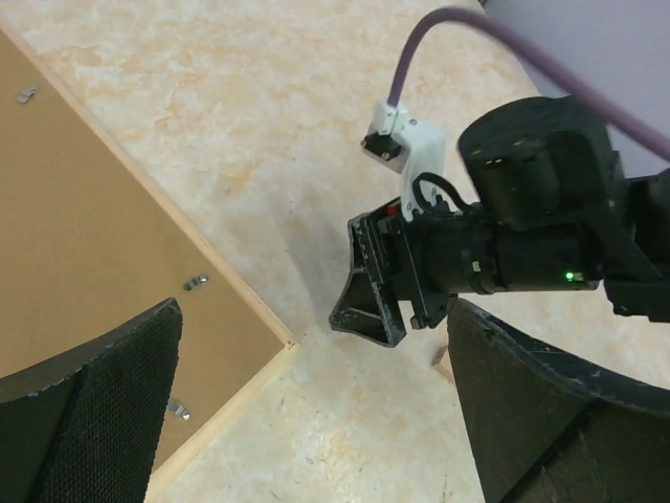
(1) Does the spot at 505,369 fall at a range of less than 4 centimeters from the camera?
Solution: No.
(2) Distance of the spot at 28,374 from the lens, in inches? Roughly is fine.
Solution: That's 3 inches.
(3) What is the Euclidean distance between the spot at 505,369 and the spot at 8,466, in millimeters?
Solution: I get 96 millimeters.
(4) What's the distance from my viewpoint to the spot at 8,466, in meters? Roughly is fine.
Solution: The camera is 0.06 meters from the spot at 8,466.
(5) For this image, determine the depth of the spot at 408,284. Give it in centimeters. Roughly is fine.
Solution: Roughly 32 centimeters from the viewpoint.
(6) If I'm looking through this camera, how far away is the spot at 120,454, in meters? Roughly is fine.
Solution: It's 0.10 meters away.
